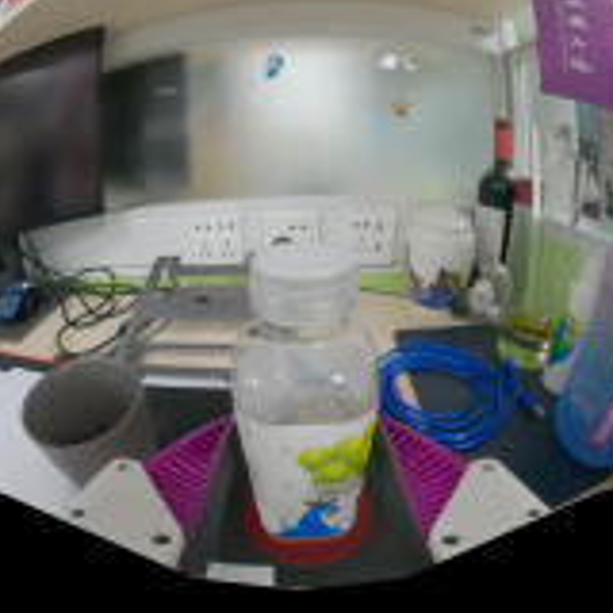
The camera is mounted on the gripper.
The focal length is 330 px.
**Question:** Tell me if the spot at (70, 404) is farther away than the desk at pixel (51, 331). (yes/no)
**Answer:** no

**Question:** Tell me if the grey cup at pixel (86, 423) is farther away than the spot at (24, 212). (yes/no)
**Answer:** no

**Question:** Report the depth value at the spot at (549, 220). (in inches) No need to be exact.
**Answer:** 11

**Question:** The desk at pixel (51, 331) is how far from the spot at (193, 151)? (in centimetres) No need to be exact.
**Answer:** 36

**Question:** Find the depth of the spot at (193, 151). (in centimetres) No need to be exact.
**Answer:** 46

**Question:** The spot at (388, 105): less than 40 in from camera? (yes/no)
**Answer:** yes

